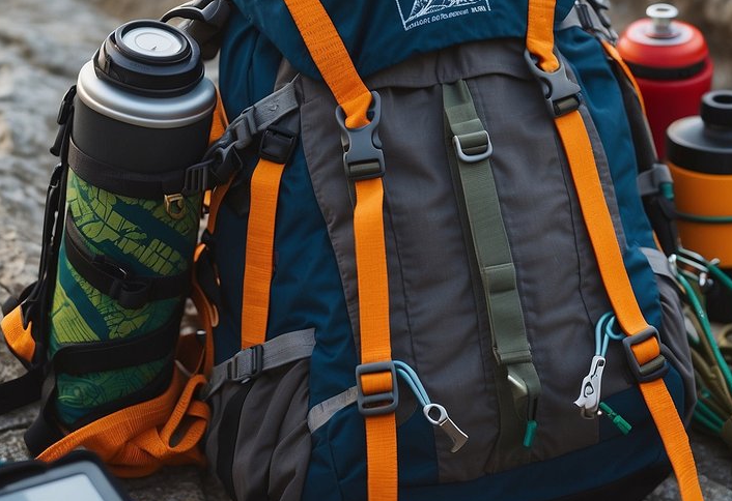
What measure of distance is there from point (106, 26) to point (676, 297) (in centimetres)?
330

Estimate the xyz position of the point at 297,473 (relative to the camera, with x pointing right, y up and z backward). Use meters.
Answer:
(-0.15, -0.49, -2.49)

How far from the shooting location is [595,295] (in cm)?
261

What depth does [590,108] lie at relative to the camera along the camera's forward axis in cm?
274

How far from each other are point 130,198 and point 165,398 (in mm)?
569

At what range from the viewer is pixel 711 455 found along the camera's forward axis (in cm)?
305

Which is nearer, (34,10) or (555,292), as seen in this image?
(555,292)

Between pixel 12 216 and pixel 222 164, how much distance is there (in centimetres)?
121

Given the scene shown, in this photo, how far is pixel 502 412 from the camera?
2490 millimetres

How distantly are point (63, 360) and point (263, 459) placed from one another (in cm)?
59

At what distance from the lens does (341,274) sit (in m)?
2.53

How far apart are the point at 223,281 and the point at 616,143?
1.02 m

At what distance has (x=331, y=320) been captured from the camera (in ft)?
8.30

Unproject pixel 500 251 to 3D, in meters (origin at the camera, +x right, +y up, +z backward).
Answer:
(0.30, 0.00, -2.52)

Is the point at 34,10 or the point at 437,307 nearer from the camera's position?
the point at 437,307

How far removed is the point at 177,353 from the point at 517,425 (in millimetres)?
1102

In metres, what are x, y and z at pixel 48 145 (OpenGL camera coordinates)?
(-1.08, 0.36, -3.90)

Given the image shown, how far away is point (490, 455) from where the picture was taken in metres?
2.52

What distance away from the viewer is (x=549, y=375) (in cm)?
250

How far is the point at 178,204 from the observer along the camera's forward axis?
2.62m

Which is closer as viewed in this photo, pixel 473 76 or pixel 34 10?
pixel 473 76
